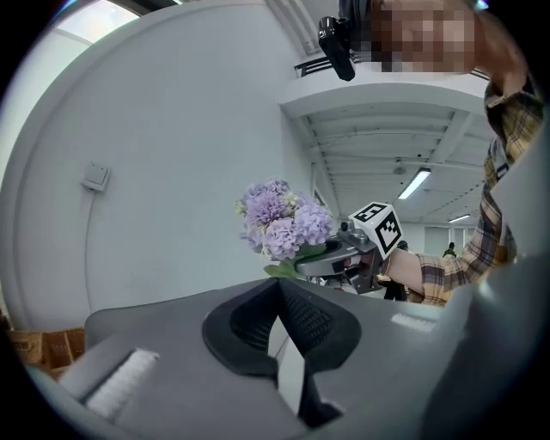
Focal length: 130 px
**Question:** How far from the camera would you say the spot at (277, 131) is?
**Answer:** 101.8 cm.

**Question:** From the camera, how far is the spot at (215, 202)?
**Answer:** 58.3 cm.

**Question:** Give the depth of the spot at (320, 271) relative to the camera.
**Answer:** 20.1 cm.

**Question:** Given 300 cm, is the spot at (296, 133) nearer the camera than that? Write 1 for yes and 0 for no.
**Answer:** 1

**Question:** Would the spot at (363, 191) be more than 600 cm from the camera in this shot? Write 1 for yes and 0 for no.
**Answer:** 0

